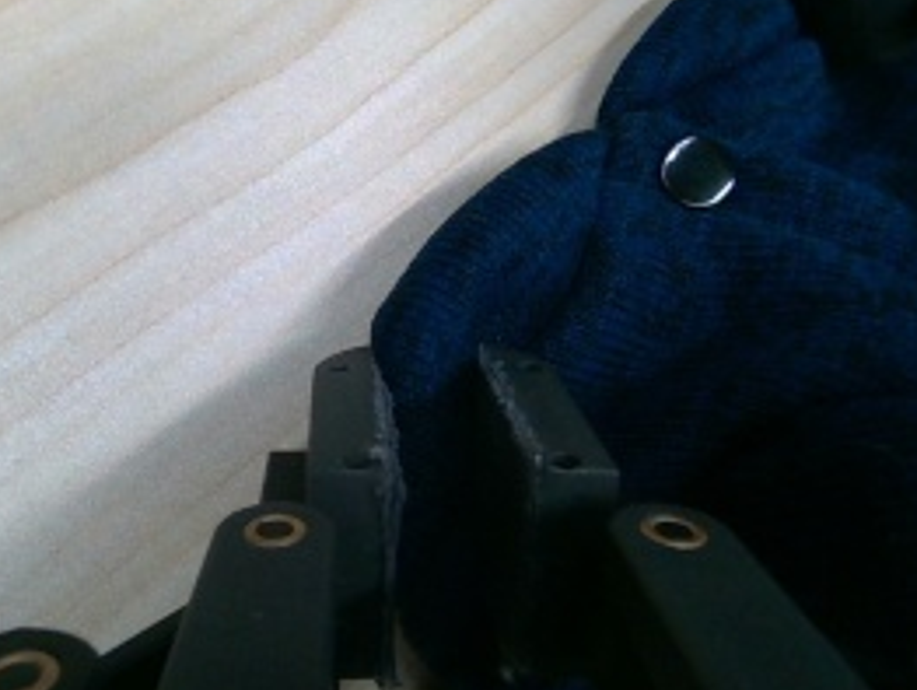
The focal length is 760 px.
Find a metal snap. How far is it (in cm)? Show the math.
Location: (698, 169)
Endpoints: (672, 147), (723, 199)
Apparent size = √((723 − 672)² + (199 − 147)²) = 73 px
Real size ≈ 1.0 cm
Distance = focal length × real size / apparent size = 760 × 1.0 / 73 = 10.4 cm
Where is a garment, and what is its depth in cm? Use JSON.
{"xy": [845, 348], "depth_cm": 9.5}
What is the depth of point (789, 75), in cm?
12.9
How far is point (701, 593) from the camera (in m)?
0.062
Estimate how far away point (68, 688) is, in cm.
5.6
